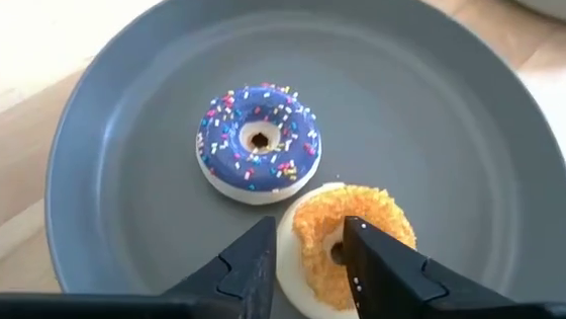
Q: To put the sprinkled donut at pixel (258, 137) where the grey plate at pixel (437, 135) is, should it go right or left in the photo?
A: right
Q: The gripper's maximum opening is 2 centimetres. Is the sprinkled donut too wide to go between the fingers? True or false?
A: true
